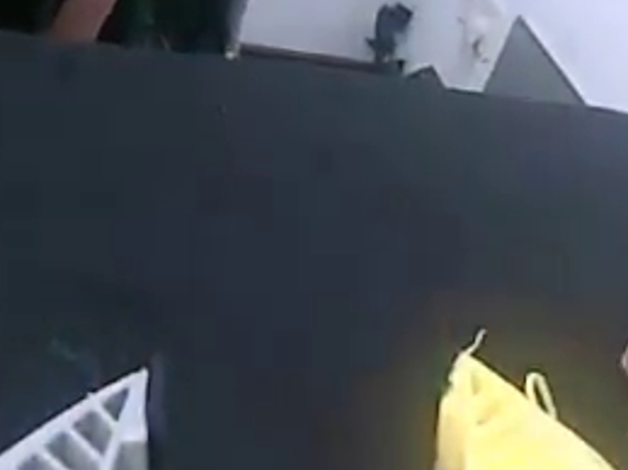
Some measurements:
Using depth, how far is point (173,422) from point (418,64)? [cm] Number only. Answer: 192.4
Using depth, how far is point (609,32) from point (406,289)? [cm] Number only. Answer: 116.1
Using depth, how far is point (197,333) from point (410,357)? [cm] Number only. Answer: 7.1
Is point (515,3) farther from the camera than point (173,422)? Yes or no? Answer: Yes
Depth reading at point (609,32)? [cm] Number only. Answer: 145.8
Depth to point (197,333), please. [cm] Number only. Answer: 34.2
